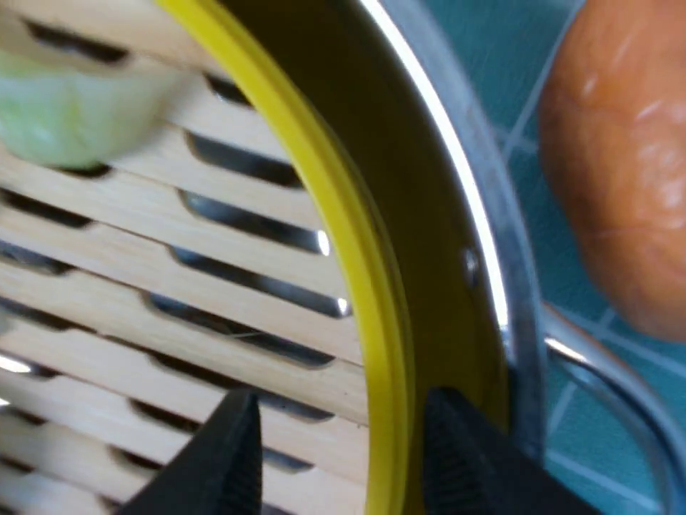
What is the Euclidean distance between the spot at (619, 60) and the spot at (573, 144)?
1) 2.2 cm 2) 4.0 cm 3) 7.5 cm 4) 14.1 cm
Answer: 1
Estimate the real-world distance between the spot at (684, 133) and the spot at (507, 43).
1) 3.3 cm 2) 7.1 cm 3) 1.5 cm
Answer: 2
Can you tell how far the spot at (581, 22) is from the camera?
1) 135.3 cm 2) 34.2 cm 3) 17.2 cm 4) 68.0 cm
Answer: 3
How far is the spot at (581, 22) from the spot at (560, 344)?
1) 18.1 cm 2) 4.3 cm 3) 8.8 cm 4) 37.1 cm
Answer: 3
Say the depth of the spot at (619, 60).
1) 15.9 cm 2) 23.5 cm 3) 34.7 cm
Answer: 1
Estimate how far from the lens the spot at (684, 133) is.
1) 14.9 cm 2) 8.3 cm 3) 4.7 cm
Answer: 1
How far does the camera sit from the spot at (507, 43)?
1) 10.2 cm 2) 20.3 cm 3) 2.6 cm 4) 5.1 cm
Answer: 2
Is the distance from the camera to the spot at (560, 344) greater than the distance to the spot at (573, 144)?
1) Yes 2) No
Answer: 2
